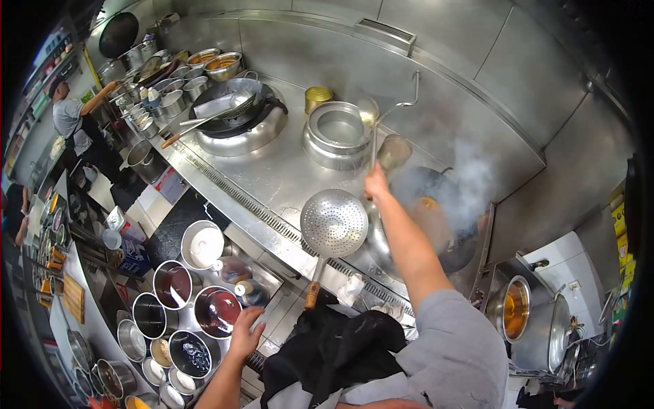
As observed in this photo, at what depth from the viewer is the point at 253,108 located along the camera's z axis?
1009mm

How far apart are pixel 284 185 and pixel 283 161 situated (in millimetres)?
129

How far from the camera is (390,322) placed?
39.1 centimetres

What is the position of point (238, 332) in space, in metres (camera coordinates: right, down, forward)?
(-0.199, 0.297, 0.404)

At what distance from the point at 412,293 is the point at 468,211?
563mm

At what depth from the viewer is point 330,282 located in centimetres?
70.7

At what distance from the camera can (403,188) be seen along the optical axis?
0.80 m

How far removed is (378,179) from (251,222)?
1.623 feet

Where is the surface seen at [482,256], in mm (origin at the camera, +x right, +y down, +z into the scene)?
(828, 254, 823)

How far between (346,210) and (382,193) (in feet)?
0.96

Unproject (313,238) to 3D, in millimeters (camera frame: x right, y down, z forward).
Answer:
(-32, 117, 783)

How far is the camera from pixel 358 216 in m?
0.81

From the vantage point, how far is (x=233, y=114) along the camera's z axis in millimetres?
872

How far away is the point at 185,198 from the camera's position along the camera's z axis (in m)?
1.63

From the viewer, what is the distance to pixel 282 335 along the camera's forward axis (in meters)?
1.25

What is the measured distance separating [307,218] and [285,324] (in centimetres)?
95.7

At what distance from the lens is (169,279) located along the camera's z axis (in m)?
0.61

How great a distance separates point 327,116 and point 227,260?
0.81 meters
